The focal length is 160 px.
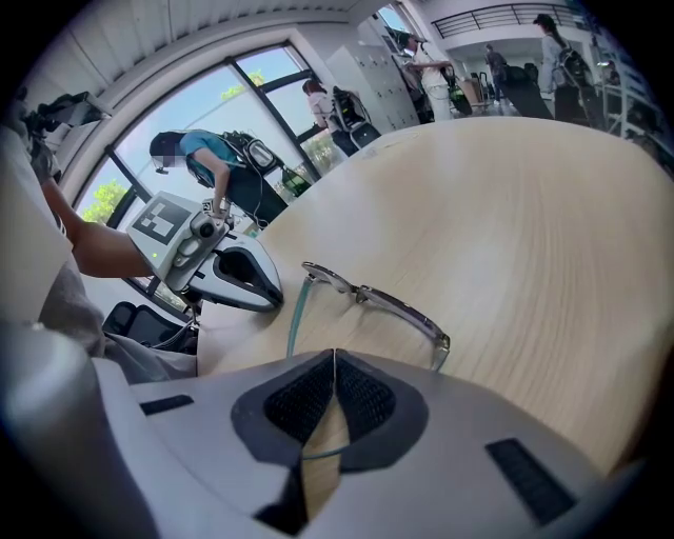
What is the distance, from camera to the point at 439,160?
8.89 inches

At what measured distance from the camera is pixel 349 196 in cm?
30.2

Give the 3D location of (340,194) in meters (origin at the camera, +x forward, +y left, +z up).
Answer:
(0.333, -0.010, 0.170)

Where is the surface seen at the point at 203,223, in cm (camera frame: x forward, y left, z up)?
(15.9, 16.3, 5.8)

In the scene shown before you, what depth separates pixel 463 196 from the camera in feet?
0.492

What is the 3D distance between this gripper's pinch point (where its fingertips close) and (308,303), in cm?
7.4

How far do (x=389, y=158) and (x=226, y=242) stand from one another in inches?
16.06

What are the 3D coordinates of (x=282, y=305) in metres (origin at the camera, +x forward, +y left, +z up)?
(0.196, 0.068, -0.045)

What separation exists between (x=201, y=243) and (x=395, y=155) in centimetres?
45.0

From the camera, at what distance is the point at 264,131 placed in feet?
4.828

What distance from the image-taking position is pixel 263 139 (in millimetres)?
1513

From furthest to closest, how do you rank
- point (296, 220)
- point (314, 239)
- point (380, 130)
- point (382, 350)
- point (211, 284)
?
point (380, 130)
point (296, 220)
point (314, 239)
point (211, 284)
point (382, 350)

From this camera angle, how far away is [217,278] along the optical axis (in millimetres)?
164

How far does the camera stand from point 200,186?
1317mm

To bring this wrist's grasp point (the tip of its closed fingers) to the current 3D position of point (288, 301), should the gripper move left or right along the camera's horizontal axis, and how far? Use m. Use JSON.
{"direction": "left", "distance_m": 0.054}

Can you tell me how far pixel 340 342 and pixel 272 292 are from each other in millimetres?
105

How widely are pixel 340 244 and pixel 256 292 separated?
4.83 inches

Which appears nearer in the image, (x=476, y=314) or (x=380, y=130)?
(x=476, y=314)

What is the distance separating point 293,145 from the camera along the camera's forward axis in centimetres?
173.9

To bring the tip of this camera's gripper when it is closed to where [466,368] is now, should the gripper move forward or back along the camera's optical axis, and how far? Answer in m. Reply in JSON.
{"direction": "back", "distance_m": 0.037}

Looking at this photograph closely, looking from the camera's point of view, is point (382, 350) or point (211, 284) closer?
point (382, 350)

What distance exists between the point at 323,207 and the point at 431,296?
0.287m

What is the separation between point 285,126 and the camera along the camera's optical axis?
61.55 inches

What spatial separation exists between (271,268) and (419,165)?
312 mm

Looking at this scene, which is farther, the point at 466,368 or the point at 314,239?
the point at 314,239

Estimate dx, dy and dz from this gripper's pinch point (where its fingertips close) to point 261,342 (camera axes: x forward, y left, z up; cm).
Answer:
(6.8, 8.3, -3.4)

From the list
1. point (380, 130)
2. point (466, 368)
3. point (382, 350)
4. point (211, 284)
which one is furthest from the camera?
point (380, 130)
